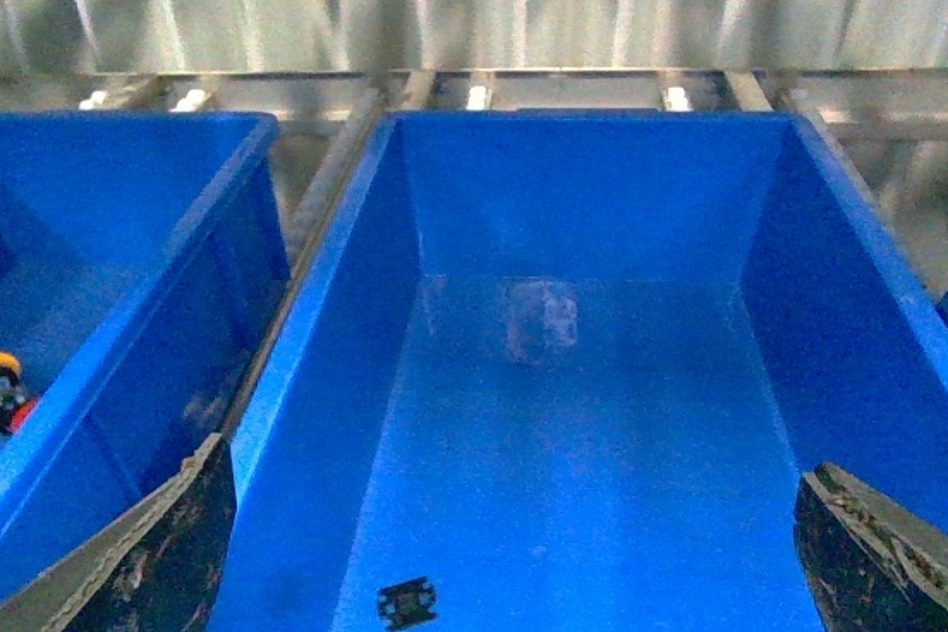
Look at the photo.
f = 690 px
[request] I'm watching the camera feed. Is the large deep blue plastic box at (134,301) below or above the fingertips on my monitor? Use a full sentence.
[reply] In the photo, the large deep blue plastic box at (134,301) is above the fingertips.
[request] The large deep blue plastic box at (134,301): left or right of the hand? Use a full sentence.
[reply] Measured against the claw, the large deep blue plastic box at (134,301) lies left.
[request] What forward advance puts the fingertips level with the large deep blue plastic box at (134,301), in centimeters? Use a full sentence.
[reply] The fingertips would draw level with the large deep blue plastic box at (134,301) after a forward move of 29.4 cm.
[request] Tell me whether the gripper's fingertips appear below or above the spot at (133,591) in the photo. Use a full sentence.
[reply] In the photo, the gripper's fingertips are above the spot at (133,591).
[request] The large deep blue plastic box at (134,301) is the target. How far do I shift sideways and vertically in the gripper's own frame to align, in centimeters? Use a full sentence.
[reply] It's 20.7 cm to the left and 12.6 cm down in the gripper's frame.
